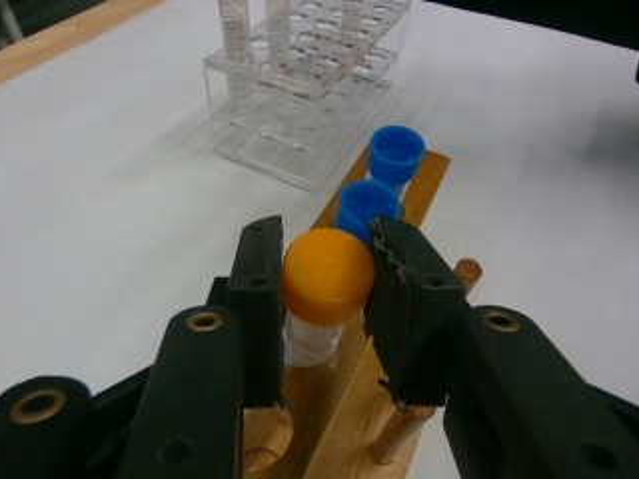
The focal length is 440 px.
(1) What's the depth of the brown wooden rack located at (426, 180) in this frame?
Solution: about 18.1cm
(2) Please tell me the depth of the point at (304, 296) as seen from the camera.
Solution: about 8.2cm
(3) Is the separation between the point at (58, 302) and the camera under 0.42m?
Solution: yes
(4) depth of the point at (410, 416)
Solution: about 12.6cm
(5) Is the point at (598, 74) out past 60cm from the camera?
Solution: no
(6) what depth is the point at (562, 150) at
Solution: about 34.3cm
